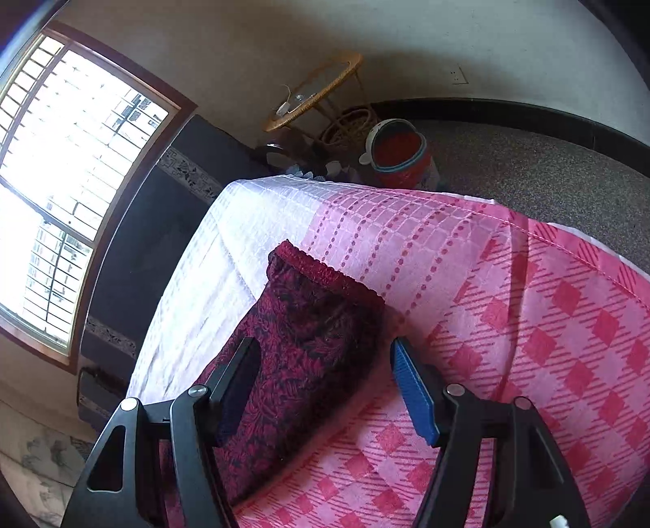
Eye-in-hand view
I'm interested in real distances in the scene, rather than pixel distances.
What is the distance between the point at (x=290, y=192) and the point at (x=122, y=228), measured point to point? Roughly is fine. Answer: 1.14 m.
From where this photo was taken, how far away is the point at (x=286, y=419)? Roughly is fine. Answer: 0.13 m.
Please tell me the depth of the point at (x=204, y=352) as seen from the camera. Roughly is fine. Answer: 0.26 m.
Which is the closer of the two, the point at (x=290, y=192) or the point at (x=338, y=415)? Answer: The point at (x=338, y=415).
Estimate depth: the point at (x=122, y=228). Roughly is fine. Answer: 0.90 m.
